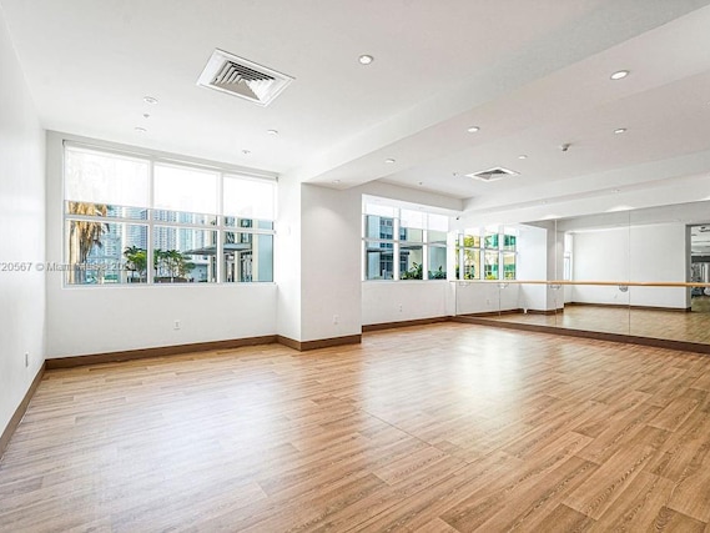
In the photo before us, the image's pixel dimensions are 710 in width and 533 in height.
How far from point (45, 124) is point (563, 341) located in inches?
345

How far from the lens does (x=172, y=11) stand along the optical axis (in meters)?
2.66

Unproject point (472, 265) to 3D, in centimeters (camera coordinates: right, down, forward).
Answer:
(312, -3, 960)

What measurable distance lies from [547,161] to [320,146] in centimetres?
373

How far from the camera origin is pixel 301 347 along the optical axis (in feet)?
20.0

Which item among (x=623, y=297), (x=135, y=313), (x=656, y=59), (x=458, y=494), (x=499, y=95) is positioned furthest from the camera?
(x=623, y=297)

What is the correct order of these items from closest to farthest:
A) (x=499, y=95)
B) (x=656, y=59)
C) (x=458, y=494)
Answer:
1. (x=458, y=494)
2. (x=656, y=59)
3. (x=499, y=95)

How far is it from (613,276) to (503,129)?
16.6 feet

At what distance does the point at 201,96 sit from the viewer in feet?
12.9

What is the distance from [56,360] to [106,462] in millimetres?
3229

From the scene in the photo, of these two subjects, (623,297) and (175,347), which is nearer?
(175,347)

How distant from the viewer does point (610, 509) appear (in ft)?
6.44

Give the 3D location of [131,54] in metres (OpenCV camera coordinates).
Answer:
(-1.87, -1.78, 3.19)

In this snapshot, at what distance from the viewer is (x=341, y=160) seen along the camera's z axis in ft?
17.0

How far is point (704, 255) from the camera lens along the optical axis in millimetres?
5957

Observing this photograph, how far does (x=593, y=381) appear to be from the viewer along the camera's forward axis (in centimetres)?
427

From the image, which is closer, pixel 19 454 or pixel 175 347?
pixel 19 454

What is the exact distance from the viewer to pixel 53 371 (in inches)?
194

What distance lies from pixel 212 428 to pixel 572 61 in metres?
3.97

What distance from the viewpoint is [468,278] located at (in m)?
9.62

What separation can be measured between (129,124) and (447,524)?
533 centimetres

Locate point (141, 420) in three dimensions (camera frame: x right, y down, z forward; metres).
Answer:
(-1.86, 1.35, 3.33)

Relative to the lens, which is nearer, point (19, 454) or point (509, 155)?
point (19, 454)
